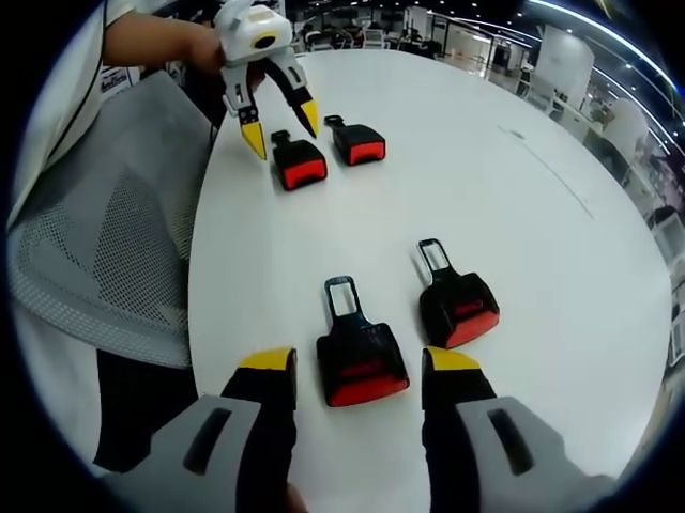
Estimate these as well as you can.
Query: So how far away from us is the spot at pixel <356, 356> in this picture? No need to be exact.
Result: approximately 12 cm
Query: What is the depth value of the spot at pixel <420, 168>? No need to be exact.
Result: approximately 27 cm
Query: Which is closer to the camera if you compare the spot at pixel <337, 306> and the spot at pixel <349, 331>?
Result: the spot at pixel <349, 331>
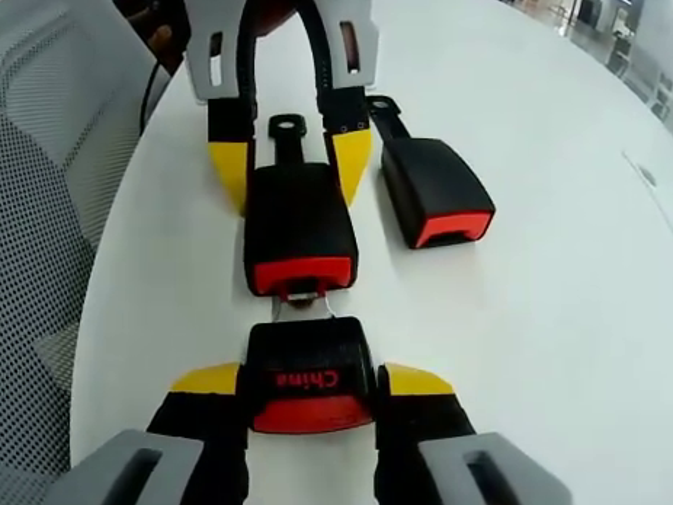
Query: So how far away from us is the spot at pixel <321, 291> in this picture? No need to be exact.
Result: approximately 14 cm
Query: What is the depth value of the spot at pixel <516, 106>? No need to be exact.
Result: approximately 30 cm
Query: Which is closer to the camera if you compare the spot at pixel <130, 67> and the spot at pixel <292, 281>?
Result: the spot at pixel <292, 281>
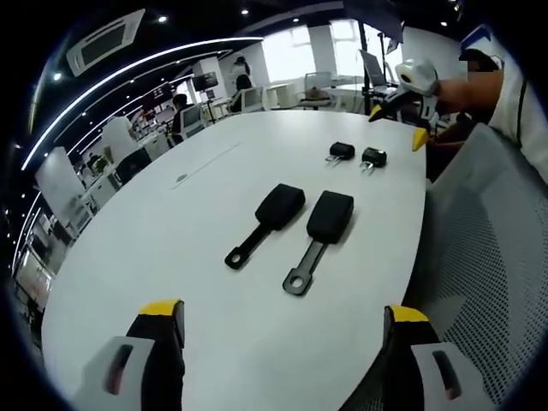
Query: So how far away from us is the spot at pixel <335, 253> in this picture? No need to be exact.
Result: approximately 23 cm
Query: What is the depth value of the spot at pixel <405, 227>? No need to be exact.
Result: approximately 23 cm
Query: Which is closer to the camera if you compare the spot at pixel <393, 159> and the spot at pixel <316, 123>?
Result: the spot at pixel <393, 159>
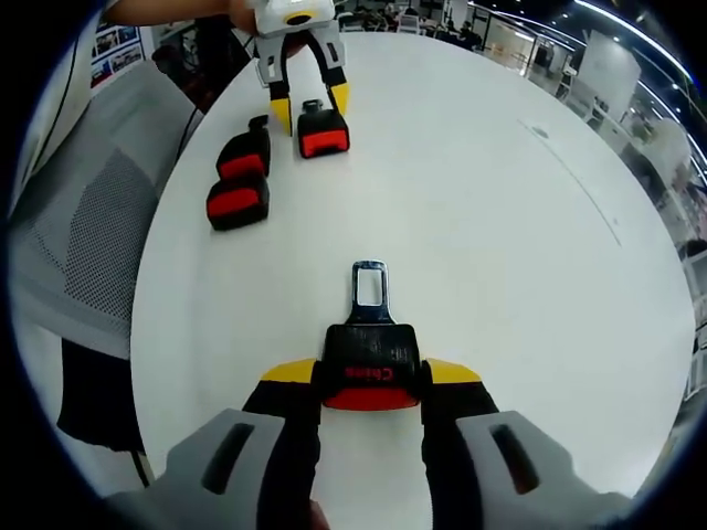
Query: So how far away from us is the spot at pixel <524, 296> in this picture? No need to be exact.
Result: approximately 15 cm
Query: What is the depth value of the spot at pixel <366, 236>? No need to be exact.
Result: approximately 17 cm
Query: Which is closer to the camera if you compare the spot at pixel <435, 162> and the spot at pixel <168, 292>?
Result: the spot at pixel <168, 292>
